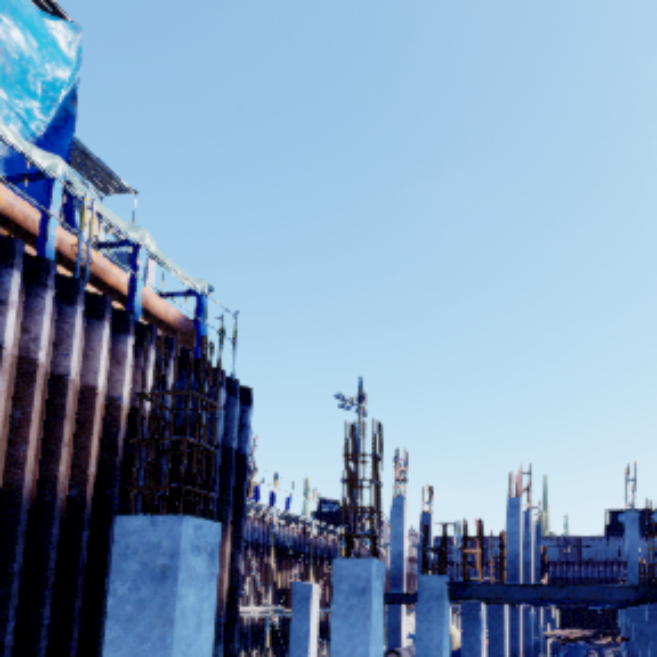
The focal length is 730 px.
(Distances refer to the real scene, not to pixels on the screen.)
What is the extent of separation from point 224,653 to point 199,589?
682cm

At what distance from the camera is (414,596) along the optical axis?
79.8ft

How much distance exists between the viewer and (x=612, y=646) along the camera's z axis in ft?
144

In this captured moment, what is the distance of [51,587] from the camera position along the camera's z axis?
847 cm

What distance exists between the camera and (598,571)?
52.8m

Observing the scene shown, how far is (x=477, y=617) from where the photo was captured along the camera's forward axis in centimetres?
1846

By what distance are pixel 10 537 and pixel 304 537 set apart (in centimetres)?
2824

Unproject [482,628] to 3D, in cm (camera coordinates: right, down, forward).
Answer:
(418, 820, 1836)

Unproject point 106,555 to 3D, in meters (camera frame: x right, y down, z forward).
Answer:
(-2.77, 2.96, 9.42)

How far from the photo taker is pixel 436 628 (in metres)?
14.1

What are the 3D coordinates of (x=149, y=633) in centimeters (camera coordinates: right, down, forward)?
(-138, 240, 560)

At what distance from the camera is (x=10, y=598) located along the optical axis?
7.93 metres

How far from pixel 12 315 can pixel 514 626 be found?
24.4m

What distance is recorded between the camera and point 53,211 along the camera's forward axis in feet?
34.9

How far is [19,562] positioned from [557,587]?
1017 centimetres

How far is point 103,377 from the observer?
390 inches
